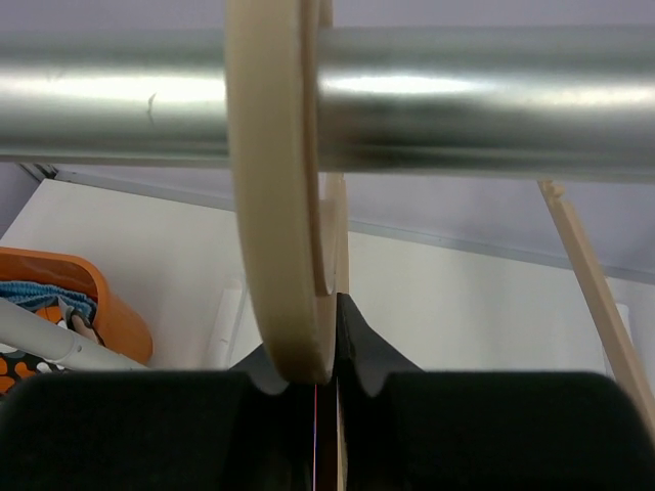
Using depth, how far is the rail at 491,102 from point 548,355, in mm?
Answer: 572 millimeters
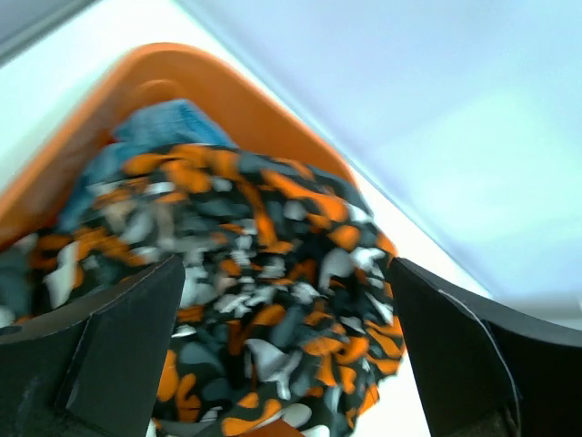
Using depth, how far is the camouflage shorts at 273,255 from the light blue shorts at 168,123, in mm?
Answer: 158 millimeters
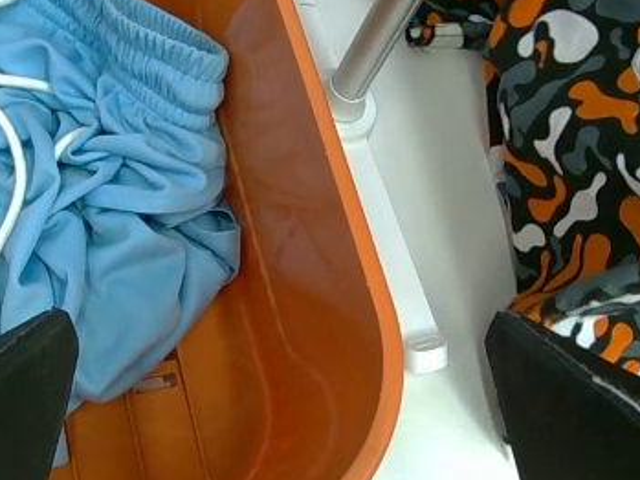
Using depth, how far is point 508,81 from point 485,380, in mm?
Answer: 205 millimeters
